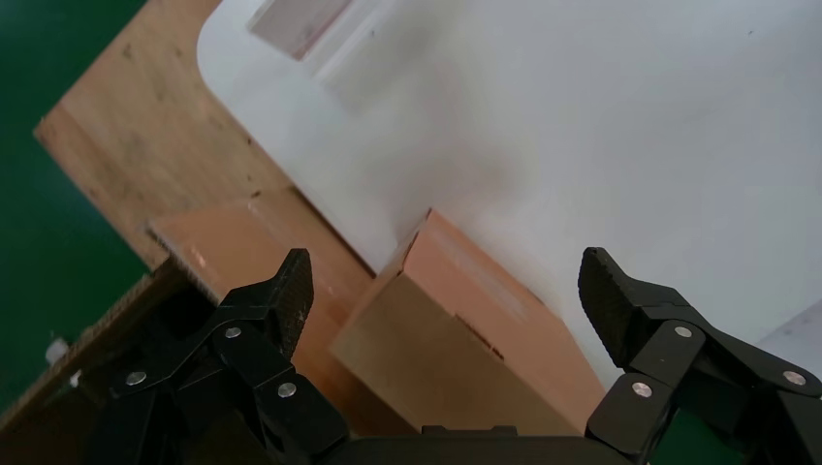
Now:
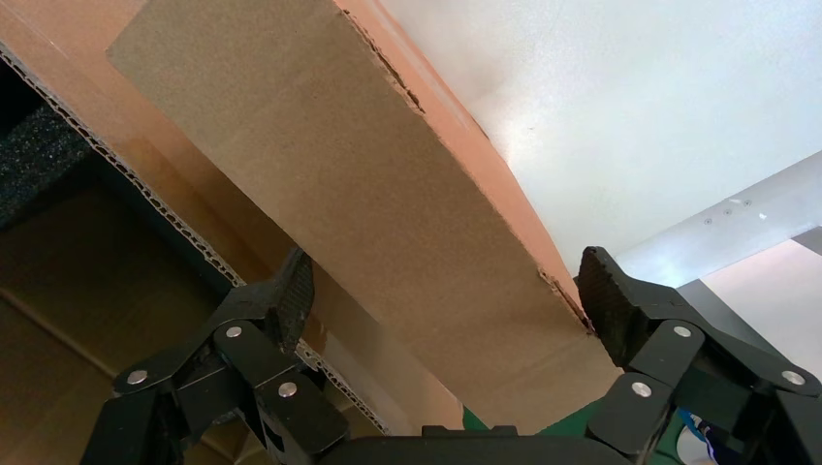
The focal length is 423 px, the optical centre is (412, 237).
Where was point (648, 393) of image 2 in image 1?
on the gripper
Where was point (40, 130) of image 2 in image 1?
hidden
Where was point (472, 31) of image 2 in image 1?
[500, 225]
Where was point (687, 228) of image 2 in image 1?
hidden
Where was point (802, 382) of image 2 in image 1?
on the gripper
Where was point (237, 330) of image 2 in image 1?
on the gripper
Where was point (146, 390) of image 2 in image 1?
on the gripper
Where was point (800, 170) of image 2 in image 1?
out of view
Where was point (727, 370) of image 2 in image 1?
on the gripper
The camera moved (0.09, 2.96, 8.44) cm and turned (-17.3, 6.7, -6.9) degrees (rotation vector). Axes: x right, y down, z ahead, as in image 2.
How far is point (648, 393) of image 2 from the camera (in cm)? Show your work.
Same point in image 1: it moves with the camera, so can't triangulate
Estimated depth ≈ 8.3 cm
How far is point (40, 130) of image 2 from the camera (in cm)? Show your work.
Same point in image 1: hidden, so can't triangulate
Estimated depth ≈ 25.9 cm
